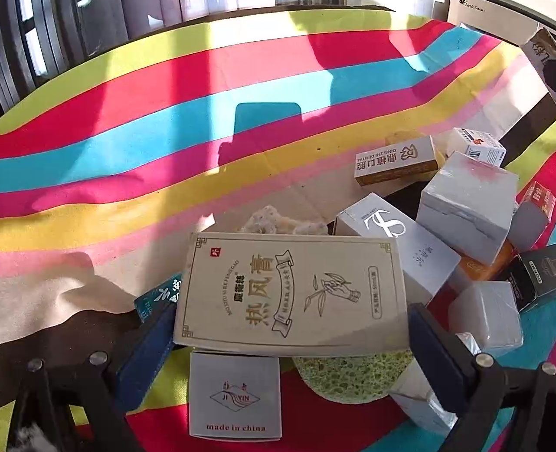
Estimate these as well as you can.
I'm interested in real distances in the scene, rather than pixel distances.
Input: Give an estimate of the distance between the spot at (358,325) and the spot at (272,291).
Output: The direct distance between the spot at (358,325) and the spot at (272,291) works out to 3.7 cm.
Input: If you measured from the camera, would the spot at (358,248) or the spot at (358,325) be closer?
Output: The nearer to the camera, of the spot at (358,248) and the spot at (358,325), is the spot at (358,325).
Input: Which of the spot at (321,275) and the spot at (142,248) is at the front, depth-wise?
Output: Between the spot at (142,248) and the spot at (321,275), the nearer to the camera turns out to be the spot at (321,275).
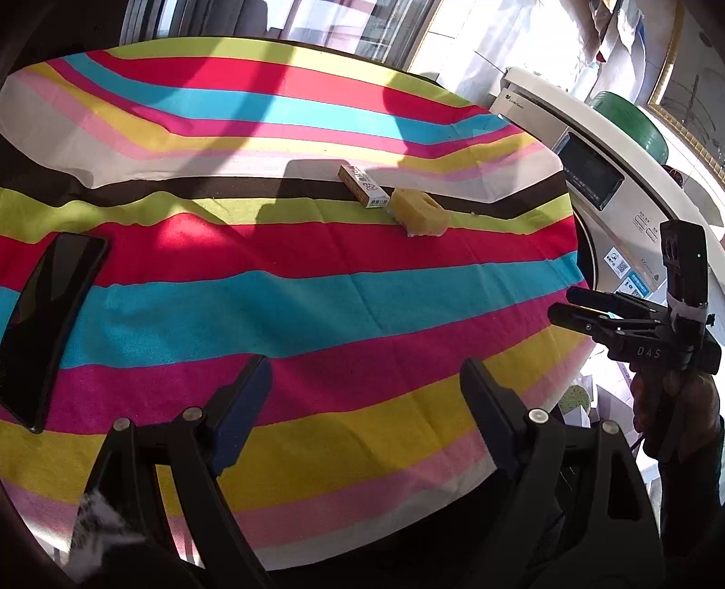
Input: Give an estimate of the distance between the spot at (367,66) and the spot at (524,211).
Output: The direct distance between the spot at (367,66) and the spot at (524,211) works out to 41.2 cm.
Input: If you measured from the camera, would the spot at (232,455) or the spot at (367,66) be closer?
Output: The nearer to the camera, of the spot at (232,455) and the spot at (367,66), is the spot at (232,455).
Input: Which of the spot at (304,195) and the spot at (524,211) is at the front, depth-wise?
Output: Between the spot at (524,211) and the spot at (304,195), the nearer to the camera turns out to be the spot at (304,195).
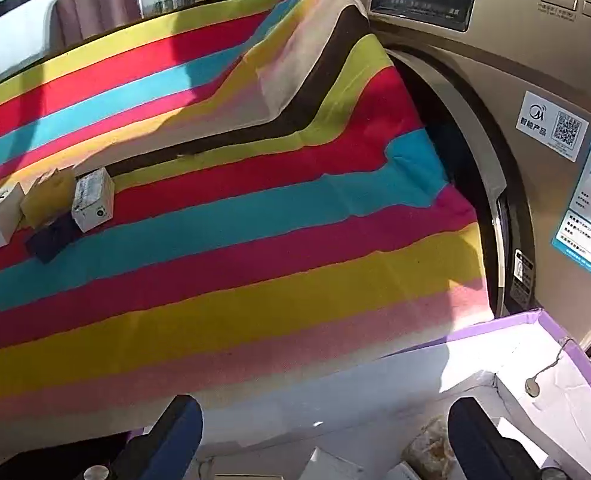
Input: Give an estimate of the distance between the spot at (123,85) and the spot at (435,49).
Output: The direct distance between the spot at (123,85) and the spot at (435,49) works out to 47.6 cm.
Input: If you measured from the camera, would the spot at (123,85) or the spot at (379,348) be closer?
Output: The nearer to the camera, of the spot at (123,85) and the spot at (379,348), is the spot at (379,348).
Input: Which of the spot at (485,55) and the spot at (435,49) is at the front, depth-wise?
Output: Between the spot at (435,49) and the spot at (485,55), the nearer to the camera turns out to be the spot at (485,55).
